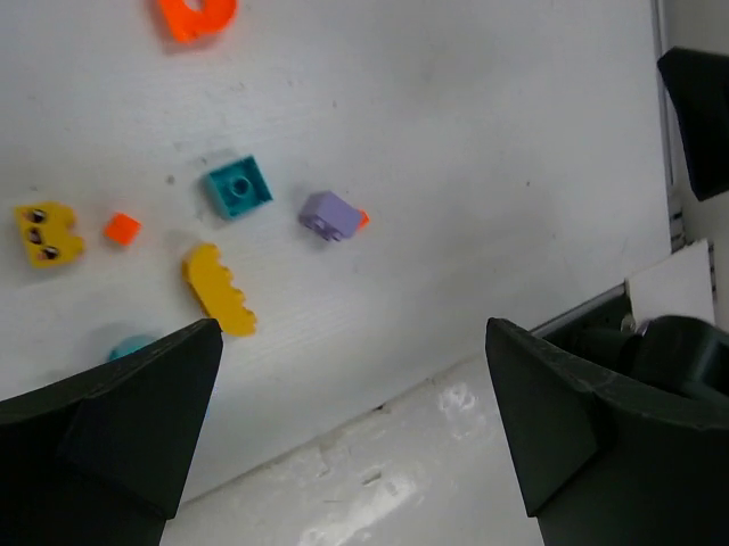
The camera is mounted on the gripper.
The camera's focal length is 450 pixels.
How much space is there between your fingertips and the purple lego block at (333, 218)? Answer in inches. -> 6.4 inches.
